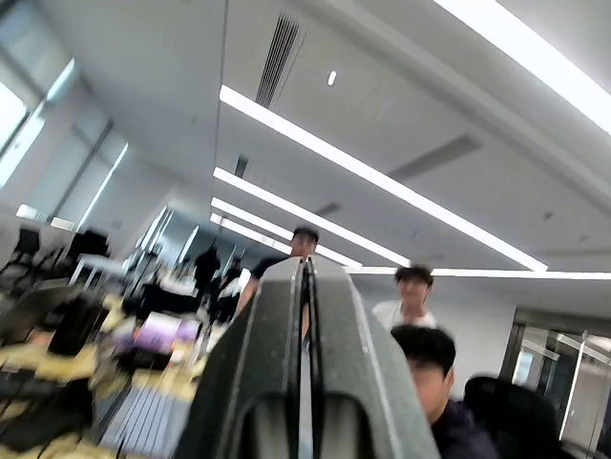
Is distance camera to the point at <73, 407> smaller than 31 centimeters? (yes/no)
No.
